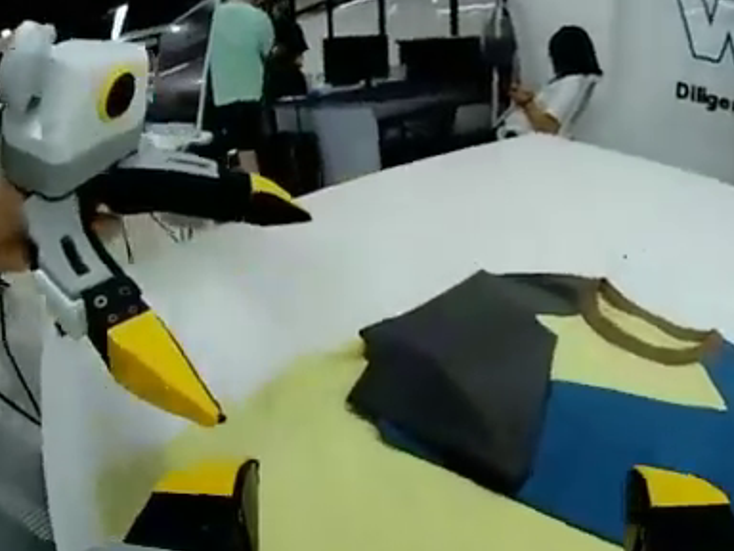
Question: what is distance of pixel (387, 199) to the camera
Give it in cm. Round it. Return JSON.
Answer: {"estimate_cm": 61}

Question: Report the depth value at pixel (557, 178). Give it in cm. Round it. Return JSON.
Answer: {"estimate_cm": 66}

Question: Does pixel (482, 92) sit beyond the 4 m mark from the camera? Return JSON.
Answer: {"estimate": false}

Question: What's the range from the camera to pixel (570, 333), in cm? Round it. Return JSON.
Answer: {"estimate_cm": 29}

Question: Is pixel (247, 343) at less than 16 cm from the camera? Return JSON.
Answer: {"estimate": false}

